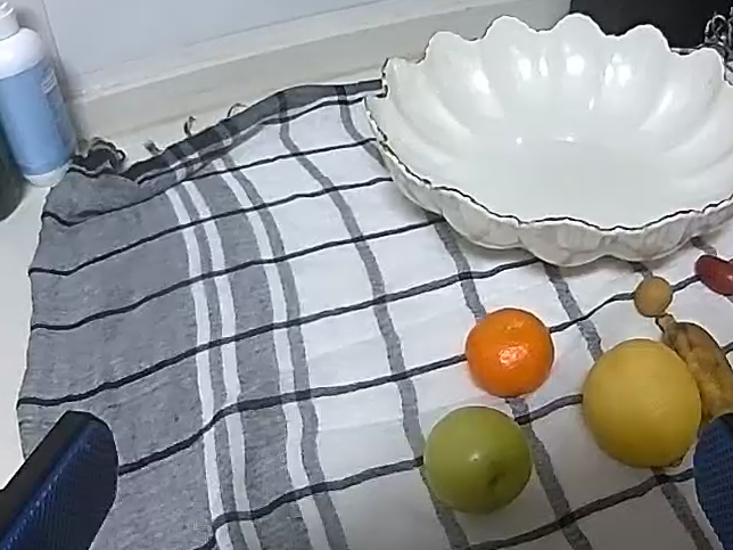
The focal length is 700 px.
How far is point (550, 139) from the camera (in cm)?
54.9
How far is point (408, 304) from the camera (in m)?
0.417
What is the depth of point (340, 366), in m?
0.382
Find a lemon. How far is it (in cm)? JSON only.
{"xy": [643, 412], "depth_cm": 29.1}
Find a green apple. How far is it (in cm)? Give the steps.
Pixel: (479, 459)
Endpoints: (423, 460), (532, 460)
Apparent span = 532 - 423 = 109 px
Actual span: about 4.8 cm
Distance = focal length * actual span / apparent span = 700 * 4.8 / 109 = 30.8 cm
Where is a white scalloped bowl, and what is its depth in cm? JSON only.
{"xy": [574, 146], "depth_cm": 54.1}
